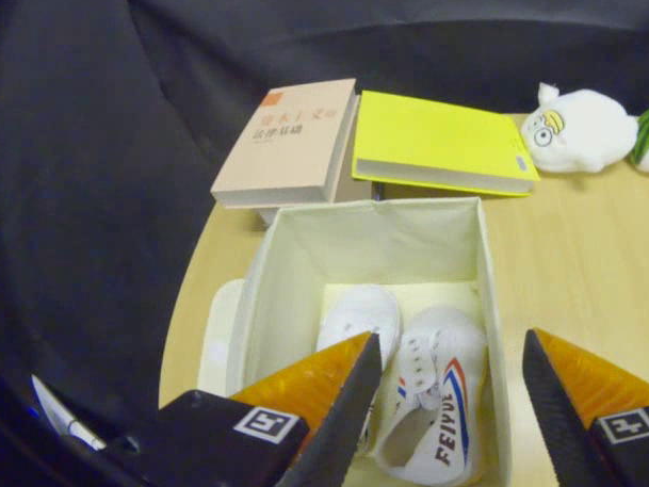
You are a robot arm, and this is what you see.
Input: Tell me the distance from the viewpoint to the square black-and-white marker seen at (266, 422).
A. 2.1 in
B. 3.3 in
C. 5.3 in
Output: B.
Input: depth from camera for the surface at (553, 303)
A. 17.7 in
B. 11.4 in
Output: B.
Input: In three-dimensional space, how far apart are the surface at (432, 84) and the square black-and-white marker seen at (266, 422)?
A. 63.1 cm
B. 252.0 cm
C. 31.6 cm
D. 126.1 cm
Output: A.
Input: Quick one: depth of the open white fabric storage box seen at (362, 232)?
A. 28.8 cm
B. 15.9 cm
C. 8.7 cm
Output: A.
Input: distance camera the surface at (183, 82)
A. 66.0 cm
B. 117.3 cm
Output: A.
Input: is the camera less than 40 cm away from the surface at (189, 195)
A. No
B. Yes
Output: A.
